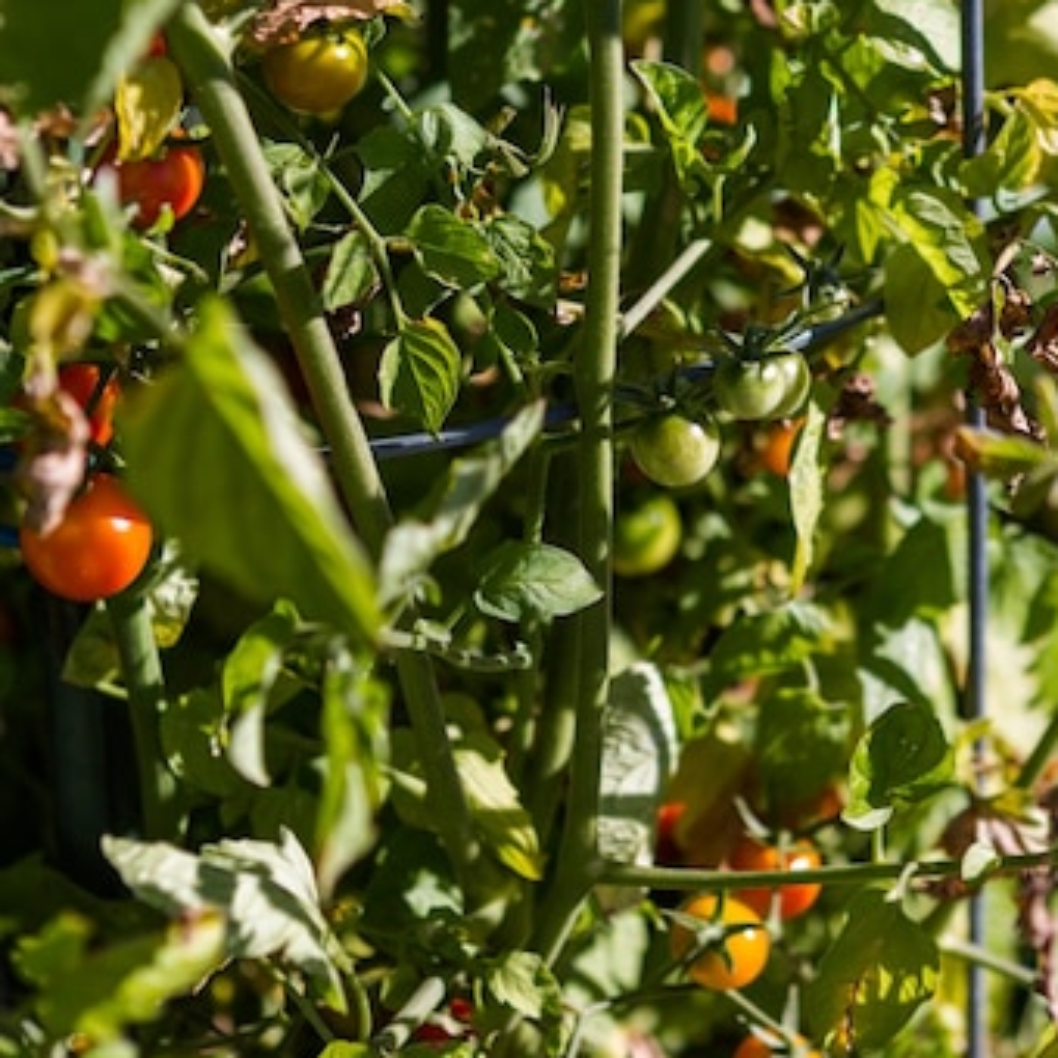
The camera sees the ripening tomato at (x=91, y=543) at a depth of 787 mm.
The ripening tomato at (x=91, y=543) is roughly 28 mm across.
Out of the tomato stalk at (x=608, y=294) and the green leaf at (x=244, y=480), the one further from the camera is the tomato stalk.
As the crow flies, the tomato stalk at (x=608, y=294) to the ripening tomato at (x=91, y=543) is 128 mm.
